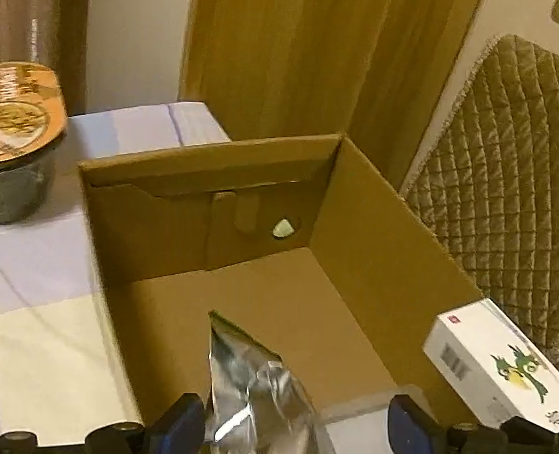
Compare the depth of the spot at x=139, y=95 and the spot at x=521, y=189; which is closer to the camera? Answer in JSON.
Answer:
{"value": "spot at x=521, y=189"}
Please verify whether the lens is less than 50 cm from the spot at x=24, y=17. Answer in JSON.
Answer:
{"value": false}
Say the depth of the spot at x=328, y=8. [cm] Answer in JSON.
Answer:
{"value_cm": 65.4}
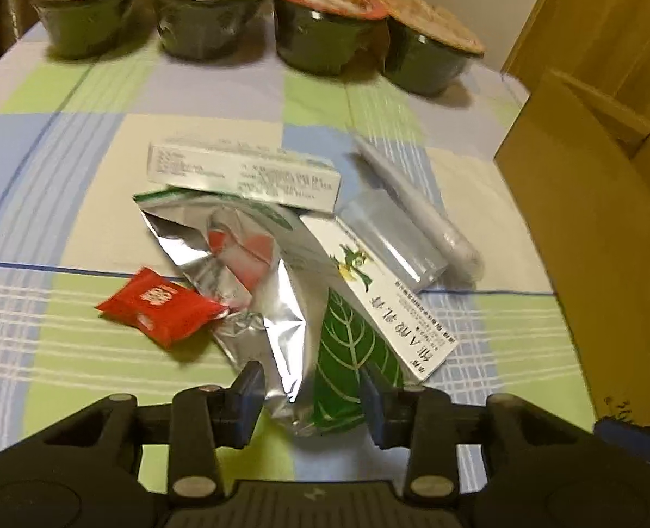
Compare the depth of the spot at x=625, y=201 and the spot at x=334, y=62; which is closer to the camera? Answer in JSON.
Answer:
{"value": "spot at x=625, y=201"}
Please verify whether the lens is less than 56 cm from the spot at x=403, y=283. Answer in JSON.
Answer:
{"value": true}
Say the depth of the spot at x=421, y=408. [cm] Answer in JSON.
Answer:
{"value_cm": 9.3}
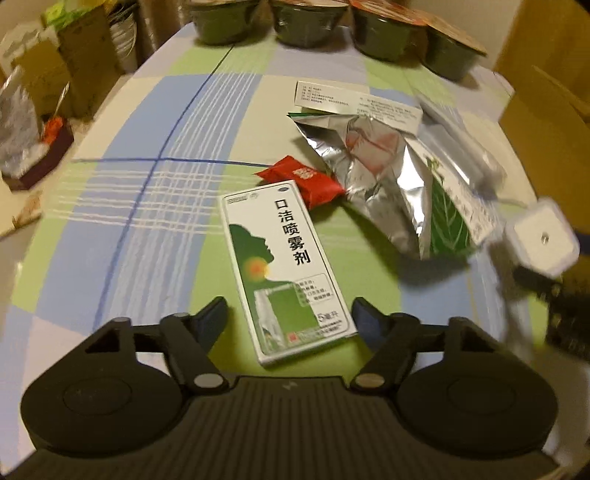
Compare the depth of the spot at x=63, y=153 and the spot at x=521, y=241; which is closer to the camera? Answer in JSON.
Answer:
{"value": "spot at x=521, y=241"}
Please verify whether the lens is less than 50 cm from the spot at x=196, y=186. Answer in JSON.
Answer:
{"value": true}
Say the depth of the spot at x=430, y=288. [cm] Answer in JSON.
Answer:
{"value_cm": 19.1}
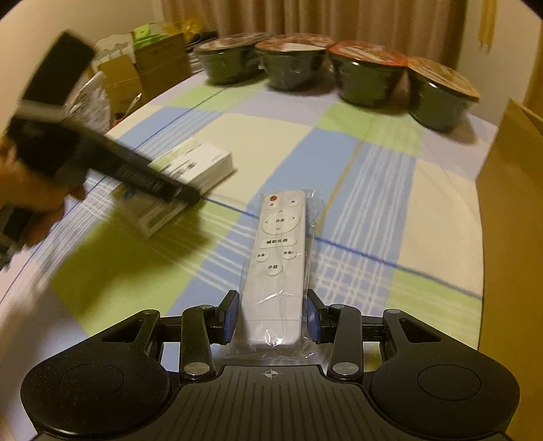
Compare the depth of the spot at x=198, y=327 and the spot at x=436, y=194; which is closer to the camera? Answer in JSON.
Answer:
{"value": "spot at x=198, y=327"}
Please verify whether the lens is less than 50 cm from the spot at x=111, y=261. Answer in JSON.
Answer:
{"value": true}
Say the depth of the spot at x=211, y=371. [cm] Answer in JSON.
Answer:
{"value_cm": 5.7}
